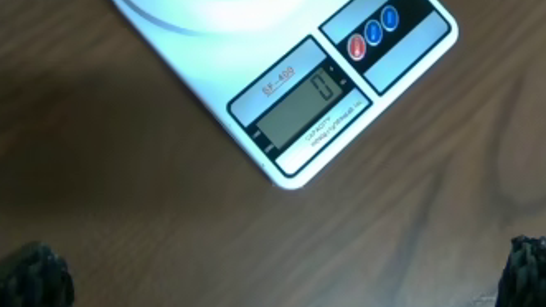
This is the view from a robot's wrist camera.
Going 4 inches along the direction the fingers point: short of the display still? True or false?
True.

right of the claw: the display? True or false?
True.

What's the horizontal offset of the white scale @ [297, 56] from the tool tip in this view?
0.2 inches right.

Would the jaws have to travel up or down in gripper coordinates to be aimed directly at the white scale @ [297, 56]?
Down.

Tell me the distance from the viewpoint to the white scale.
About 12.5 inches.

